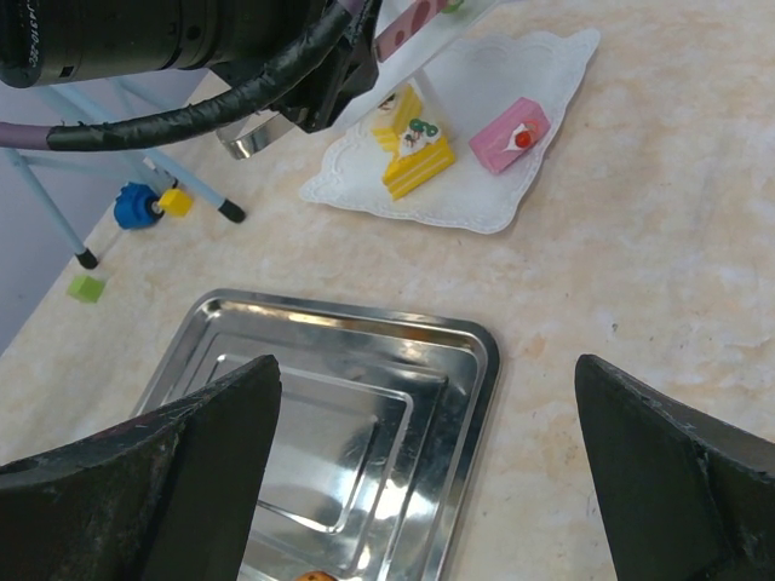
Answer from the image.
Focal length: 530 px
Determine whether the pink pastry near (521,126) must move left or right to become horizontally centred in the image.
left
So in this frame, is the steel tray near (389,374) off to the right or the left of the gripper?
left
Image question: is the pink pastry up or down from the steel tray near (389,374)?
up
